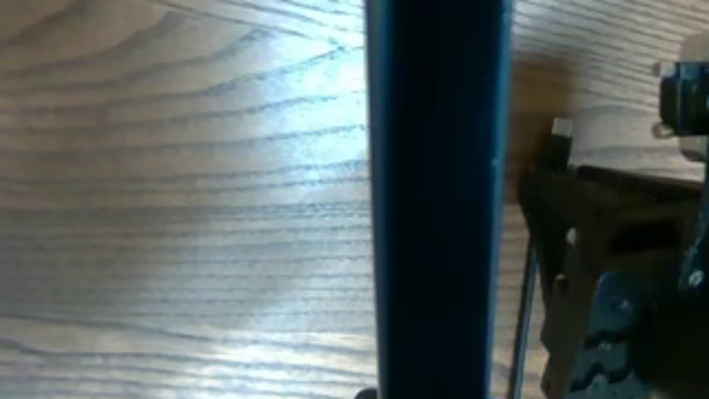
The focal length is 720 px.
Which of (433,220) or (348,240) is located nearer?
(433,220)

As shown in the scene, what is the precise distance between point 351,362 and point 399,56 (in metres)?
0.28

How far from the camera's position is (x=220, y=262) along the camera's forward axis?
0.971ft

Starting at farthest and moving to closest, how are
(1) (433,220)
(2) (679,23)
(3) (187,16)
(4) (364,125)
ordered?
(2) (679,23), (4) (364,125), (3) (187,16), (1) (433,220)

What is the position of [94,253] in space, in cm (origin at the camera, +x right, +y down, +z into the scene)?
(-9.6, 2.0, 28.6)

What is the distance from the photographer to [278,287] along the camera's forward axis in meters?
0.30

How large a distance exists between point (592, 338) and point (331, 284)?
120mm

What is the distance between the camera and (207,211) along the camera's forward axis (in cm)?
29.1

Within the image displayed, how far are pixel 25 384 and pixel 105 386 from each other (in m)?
0.03

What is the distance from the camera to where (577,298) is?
220mm

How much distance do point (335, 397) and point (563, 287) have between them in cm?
12.7

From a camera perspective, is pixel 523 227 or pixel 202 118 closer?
pixel 202 118

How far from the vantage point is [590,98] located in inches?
12.44

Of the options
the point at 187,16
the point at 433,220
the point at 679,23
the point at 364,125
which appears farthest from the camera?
the point at 679,23

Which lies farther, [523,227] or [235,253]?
[523,227]

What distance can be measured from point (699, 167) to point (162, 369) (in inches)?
10.17

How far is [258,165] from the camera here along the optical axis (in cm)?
29.2

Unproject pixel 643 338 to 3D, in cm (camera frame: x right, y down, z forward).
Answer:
(9.4, 4.5, 22.5)

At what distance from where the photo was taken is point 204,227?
29.2 centimetres

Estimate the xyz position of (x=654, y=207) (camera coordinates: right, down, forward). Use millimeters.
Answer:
(101, 3, 231)

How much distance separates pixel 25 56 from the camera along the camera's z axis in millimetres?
269

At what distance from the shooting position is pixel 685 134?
202 mm

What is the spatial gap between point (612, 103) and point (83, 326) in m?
0.24
